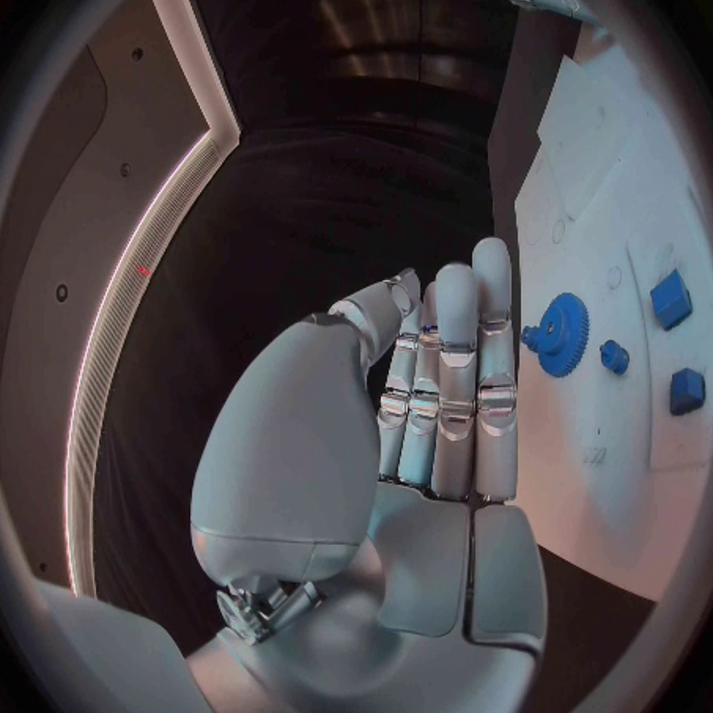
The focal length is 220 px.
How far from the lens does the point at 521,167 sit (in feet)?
0.81

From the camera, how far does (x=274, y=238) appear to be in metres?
0.83

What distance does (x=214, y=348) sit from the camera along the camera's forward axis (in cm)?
72.2

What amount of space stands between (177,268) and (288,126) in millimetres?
1034

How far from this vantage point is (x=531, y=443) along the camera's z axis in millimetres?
164

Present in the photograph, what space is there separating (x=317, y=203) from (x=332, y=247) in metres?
0.24

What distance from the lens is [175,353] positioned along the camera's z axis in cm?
73.1

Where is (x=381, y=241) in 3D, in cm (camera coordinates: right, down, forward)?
(9.7, -35.6, 78.5)

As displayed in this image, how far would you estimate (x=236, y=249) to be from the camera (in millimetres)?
843

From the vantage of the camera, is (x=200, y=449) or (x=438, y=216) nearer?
(x=200, y=449)

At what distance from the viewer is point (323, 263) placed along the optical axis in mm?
779

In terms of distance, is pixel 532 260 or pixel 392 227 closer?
pixel 532 260

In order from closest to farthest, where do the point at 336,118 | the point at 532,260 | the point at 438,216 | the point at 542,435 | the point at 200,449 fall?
the point at 542,435, the point at 532,260, the point at 200,449, the point at 438,216, the point at 336,118

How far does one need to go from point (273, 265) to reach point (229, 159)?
1020mm

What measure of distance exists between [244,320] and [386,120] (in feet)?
3.80

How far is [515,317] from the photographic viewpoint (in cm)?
24.3

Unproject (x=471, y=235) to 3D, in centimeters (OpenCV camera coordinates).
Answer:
(47.6, -40.3, 76.4)
